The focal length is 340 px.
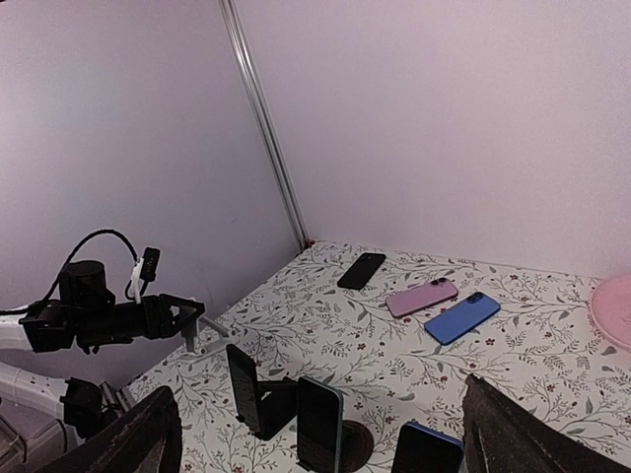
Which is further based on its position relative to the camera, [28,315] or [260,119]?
[260,119]

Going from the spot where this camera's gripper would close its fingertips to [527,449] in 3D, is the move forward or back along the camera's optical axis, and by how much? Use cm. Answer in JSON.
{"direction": "back", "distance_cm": 3.7}

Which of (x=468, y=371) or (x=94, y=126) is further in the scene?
(x=94, y=126)

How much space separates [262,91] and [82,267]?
707 millimetres

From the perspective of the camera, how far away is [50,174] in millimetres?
557

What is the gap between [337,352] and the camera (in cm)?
60.2

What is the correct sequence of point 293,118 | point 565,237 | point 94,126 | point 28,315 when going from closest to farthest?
point 28,315
point 565,237
point 94,126
point 293,118

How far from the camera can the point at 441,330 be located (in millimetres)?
563

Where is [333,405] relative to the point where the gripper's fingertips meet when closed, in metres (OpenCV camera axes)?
(0.018, 0.146, 0.261)

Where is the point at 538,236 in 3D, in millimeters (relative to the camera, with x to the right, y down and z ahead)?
(455, 3, 586)

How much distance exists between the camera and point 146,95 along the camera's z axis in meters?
0.692

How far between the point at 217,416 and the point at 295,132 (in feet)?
2.390

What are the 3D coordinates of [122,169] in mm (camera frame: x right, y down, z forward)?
(-448, -149, 679)

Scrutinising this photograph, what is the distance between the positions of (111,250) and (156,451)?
73.8 cm

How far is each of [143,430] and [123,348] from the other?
2.626 ft

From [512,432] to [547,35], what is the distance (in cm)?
61.2

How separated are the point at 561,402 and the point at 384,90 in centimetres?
67.1

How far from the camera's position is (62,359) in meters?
0.591

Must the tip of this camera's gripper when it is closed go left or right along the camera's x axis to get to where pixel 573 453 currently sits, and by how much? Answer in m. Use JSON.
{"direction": "right", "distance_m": 0.053}

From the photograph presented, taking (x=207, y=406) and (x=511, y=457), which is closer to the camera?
(x=511, y=457)

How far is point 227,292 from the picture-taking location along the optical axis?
3.030ft

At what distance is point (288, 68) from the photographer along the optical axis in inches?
31.72

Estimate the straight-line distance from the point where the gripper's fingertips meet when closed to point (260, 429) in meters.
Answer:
0.434

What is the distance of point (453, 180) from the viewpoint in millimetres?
671

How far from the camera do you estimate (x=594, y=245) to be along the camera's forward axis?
50.3 centimetres

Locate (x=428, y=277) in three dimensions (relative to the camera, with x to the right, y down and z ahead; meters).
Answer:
(0.252, 0.097, 0.726)

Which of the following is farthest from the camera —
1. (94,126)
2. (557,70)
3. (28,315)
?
(94,126)
